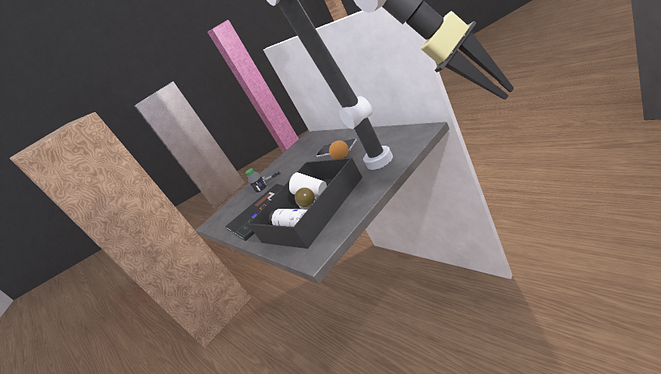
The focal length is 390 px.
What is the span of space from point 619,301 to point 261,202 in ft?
4.088

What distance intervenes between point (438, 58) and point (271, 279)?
76.15 inches

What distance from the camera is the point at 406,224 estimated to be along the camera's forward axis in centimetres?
179.2

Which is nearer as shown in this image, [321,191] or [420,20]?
[420,20]

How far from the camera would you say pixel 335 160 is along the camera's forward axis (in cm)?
120.4

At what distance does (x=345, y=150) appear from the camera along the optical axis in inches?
52.72

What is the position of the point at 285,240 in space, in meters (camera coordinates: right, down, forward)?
(-0.122, 0.145, 1.065)

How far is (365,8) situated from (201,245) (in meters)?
1.713

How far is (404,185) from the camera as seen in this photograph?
63.41 inches

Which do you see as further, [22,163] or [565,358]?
[22,163]

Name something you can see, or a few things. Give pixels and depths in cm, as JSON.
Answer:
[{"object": "ball", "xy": [304, 197], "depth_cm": 108.1}, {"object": "bottle", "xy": [256, 181], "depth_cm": 142.1}]

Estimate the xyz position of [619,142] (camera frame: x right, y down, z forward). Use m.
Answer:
(1.396, -0.217, 1.897)

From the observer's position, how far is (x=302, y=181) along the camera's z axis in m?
1.150

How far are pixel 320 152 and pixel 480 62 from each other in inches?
35.10

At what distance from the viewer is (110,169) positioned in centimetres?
176.1

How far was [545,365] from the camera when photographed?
125.7 cm

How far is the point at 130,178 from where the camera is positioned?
1817 millimetres

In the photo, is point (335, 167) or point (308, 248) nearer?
point (308, 248)
